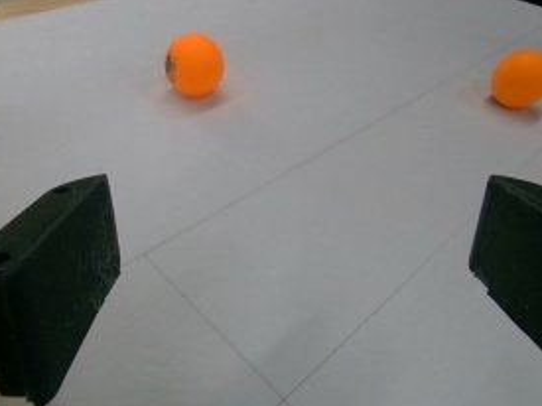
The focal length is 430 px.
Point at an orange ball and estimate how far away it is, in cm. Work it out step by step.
Position in the image: (525, 73)
Edge pixels: (511, 56), (534, 102)
Size in pixels = sqrt((534 - 511)^2 + (102 - 56)^2) = 51 px
Real size ≈ 3.7 cm
Depth = focal length * real size / size in pixels = 430 * 3.7 / 51 = 31.2 cm
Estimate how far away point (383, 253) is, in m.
0.211
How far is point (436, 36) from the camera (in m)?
0.415
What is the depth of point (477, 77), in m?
0.359
